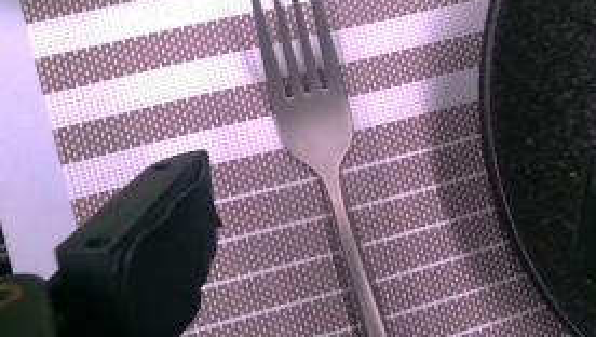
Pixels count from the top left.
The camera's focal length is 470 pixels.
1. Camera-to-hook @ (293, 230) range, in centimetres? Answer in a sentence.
I can't answer that: there isn't a hook in the photo.
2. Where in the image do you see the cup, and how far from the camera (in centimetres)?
I don't see any cup in this image.
